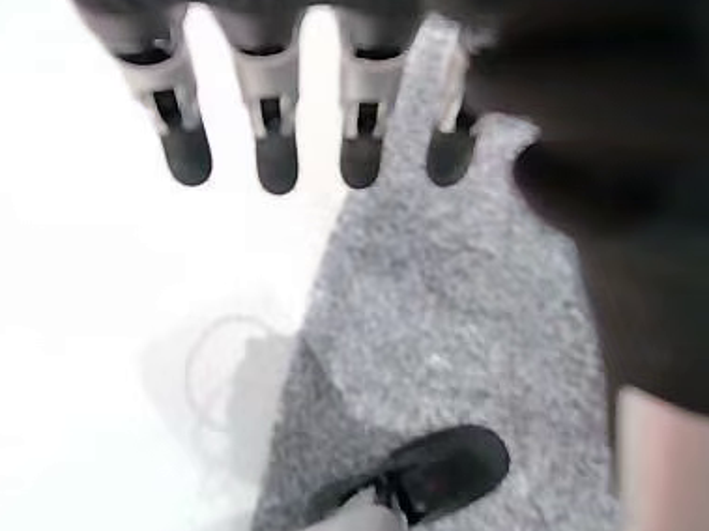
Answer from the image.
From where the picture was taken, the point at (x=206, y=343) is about 61.2 centimetres away.
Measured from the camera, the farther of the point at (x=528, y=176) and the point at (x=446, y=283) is the point at (x=446, y=283).
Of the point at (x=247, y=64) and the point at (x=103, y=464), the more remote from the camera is the point at (x=103, y=464).
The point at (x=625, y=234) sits 5.9 centimetres from the camera.
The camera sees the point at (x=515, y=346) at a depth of 59.5 centimetres.
